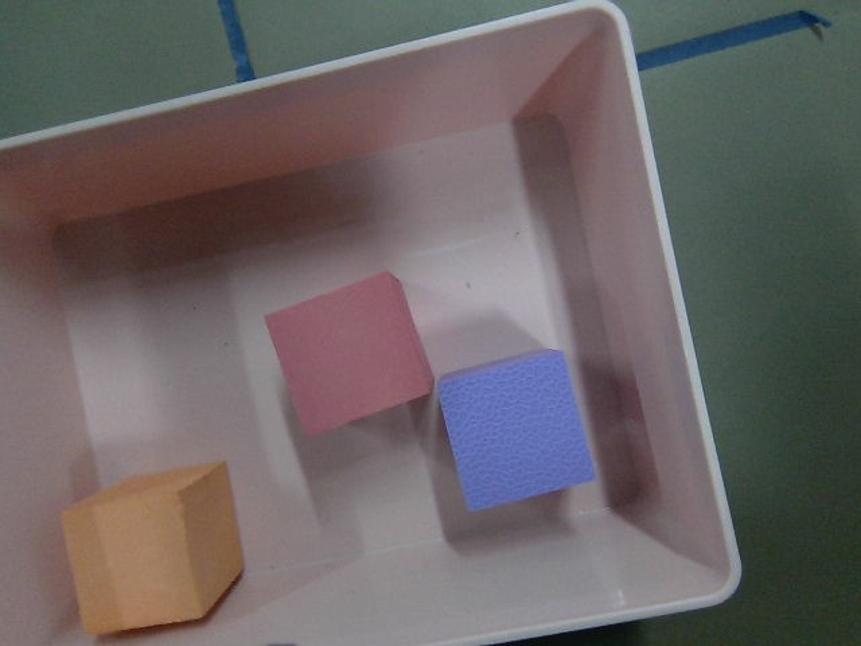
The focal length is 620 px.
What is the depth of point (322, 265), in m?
0.354
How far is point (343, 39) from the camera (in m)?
0.355
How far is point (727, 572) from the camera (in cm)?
24.4
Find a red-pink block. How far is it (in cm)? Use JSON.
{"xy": [347, 343], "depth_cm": 29.1}
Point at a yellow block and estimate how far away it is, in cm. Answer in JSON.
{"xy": [154, 548], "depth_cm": 30.0}
